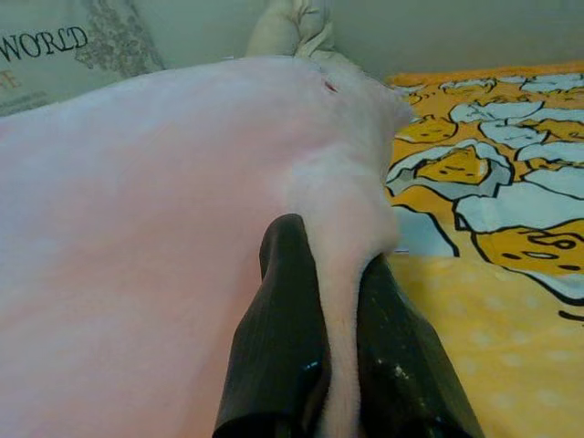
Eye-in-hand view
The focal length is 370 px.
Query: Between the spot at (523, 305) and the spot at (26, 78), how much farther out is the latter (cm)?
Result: 65 cm more distance.
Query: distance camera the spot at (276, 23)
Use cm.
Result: Its depth is about 103 cm.
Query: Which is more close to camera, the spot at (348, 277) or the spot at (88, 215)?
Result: The spot at (348, 277) is closer to the camera.
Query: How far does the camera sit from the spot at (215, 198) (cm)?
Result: Roughly 13 cm from the viewpoint.
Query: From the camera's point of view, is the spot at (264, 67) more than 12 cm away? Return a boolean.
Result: True
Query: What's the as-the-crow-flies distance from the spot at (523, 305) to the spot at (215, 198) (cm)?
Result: About 26 cm apart.
